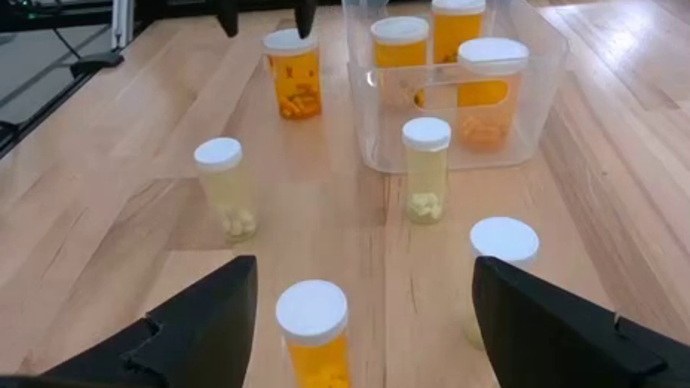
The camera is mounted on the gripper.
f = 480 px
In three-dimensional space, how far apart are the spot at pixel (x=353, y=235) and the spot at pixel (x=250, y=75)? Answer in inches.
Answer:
10.6
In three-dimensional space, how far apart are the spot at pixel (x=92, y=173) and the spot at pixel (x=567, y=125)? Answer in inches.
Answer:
14.0
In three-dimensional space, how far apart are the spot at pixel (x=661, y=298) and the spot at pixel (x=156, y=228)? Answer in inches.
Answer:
10.9
